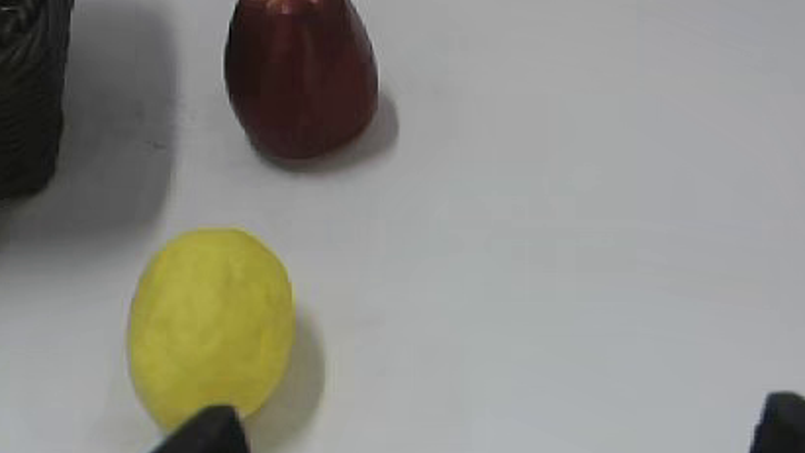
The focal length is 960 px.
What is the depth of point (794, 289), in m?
0.43
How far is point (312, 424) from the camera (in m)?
0.37
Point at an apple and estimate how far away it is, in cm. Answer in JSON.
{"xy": [300, 63], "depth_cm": 41.9}
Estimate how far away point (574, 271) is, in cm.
42.8
